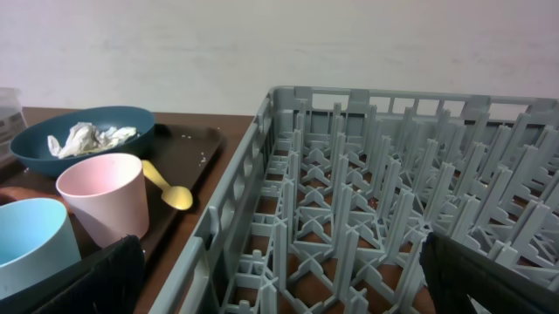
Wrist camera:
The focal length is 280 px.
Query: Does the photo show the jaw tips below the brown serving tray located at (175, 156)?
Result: yes
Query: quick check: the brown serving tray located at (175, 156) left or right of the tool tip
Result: left
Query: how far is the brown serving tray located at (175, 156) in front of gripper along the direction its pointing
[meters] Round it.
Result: approximately 0.36 m
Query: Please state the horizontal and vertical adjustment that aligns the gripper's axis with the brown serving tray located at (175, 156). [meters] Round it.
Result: 0.17 m left, 0.13 m down
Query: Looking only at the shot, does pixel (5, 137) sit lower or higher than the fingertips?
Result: higher
